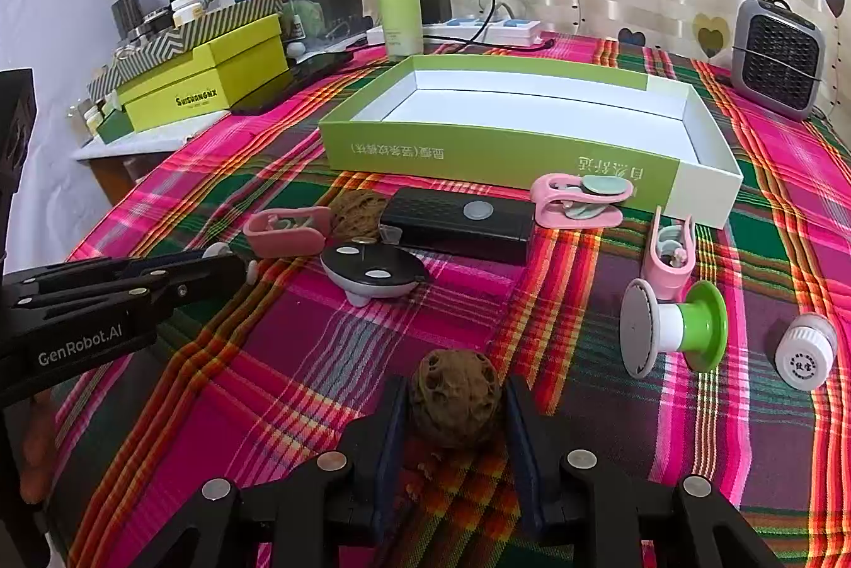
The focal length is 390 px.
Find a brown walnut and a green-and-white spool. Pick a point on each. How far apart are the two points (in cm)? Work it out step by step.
Brown walnut: pixel (455, 403), depth ≈ 10.6 cm
Green-and-white spool: pixel (675, 327), depth ≈ 11.3 cm
Gap across the image ≈ 7.6 cm
Depth gap = 11.3 - 10.6 = 0.7 cm
Straight-line distance = √(gap across the image² + depth gap²) = √(7.6² + 0.7²) = 7.6 cm
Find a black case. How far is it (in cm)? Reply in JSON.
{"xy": [461, 223], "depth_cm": 15.9}
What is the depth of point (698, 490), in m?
0.060
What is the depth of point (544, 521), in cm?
6.4
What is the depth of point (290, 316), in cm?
16.1
